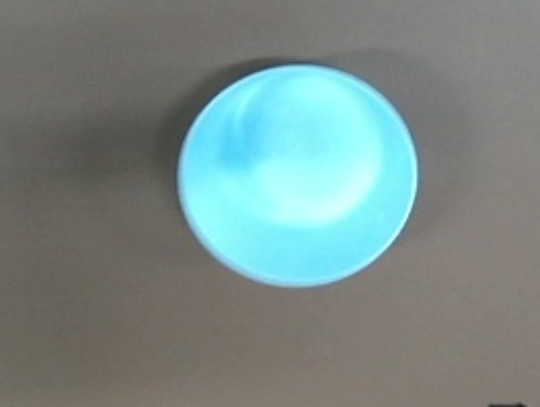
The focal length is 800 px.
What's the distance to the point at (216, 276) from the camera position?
47.9 cm.

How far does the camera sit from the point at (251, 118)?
43.2 cm.

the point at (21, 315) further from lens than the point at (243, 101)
Yep.

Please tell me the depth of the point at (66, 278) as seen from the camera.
48.3 cm.

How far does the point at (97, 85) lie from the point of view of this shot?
43.3 cm.

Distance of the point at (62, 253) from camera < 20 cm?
Nope.

